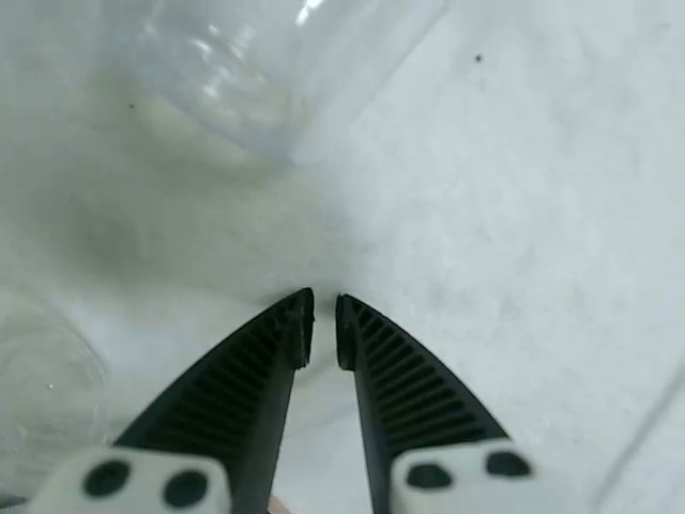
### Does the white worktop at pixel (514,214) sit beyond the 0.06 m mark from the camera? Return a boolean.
true

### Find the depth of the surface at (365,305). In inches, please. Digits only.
4.9

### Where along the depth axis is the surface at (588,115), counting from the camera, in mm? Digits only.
119

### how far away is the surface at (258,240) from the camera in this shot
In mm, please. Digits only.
134

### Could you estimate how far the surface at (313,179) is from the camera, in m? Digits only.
0.127

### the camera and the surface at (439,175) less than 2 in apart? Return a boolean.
false

